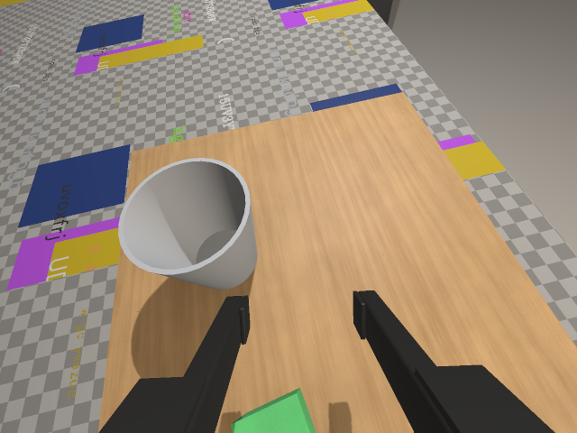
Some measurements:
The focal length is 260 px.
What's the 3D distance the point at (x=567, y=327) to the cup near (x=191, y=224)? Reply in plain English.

Straight line: 0.301 metres.

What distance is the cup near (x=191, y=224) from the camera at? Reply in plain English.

It's roughly 0.227 metres from the lens.

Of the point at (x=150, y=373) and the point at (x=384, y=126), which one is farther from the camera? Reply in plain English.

The point at (x=384, y=126) is more distant.

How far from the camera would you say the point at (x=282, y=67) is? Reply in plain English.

It's roughly 0.381 metres from the lens.

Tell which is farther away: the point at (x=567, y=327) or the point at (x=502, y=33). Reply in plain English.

Probably the point at (x=502, y=33).

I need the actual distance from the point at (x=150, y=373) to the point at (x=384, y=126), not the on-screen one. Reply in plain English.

0.328 metres

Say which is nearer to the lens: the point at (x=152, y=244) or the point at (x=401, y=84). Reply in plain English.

The point at (x=152, y=244) is closest.

